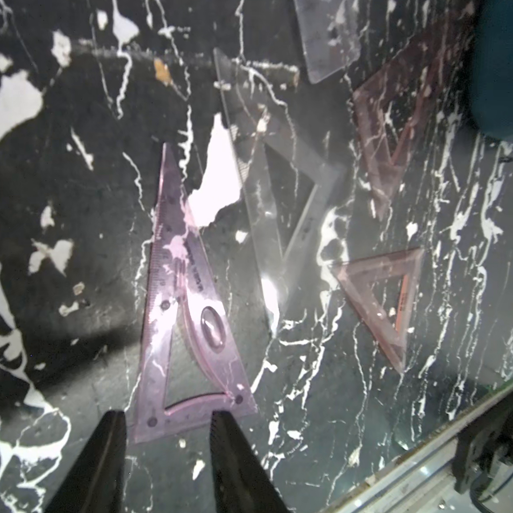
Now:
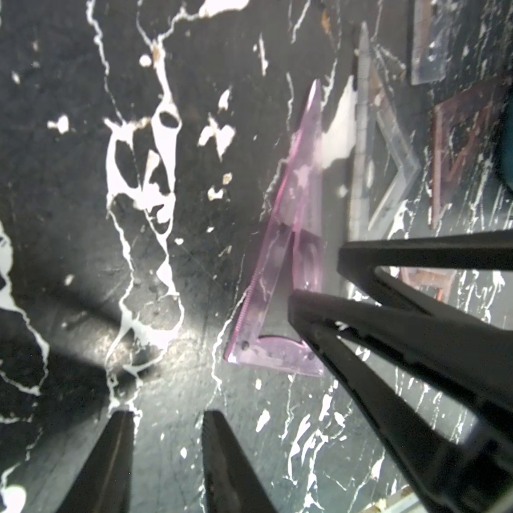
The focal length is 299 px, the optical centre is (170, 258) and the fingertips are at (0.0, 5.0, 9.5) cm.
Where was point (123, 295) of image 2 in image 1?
out of view
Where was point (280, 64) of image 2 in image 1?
[111, 148]
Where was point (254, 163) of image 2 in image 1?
[109, 260]
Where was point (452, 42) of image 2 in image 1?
[365, 5]
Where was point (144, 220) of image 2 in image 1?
out of view
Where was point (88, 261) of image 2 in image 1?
out of view
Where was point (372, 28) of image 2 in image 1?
[234, 47]
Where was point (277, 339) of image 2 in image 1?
[191, 401]
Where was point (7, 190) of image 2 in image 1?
out of view
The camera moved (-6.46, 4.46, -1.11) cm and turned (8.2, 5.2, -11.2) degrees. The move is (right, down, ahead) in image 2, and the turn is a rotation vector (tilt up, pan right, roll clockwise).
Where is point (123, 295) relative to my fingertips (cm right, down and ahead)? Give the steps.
In image 1: out of view, so can't triangulate
Estimated depth ≈ 9.9 cm
Right of the camera = (x - centre x) × depth / focal length = (123 - 170) × 9.9 / 299 = -1.6 cm
Down from the camera = (y - centre y) × depth / focal length = (295 - 258) × 9.9 / 299 = 1.2 cm
Offset = (right, down, depth) - fingertips = (-1.6, 1.2, 9.9) - (0.0, 5.0, 9.5) = (-1.6, -3.8, 0.4) cm
Would closing now pinch that exact spot? no
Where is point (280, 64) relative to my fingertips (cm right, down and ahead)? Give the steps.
In image 1: (111, 148)
Lens distortion: small
Corrected for the turn = (111, 148) rotated by (-8.2, -5.2, 11.2) degrees = (104, 181)
Disparity in x = 104 - 280 = -176 px
Pixels from centre = 104 - 170 = -66 px
Depth = (focal length × move right - pixels from centre × move ahead) / disparity = (299 × (-6.46) - (-66) × (-1.11)) / (-176) = (-1931.54 - 73.26) / (-176) = -2004.8 / (-176) = 11.4 cm
Right of the camera ≈ 4.2 cm
Down from the camera ≈ -7.0 cm
Offset = (right, down, depth) - fingertips = (4.2, -7.0, 11.4) - (0.0, 5.0, 9.5) = (4.2, -12.0, 1.9) cm
Would closing now pinch that exact spot? no
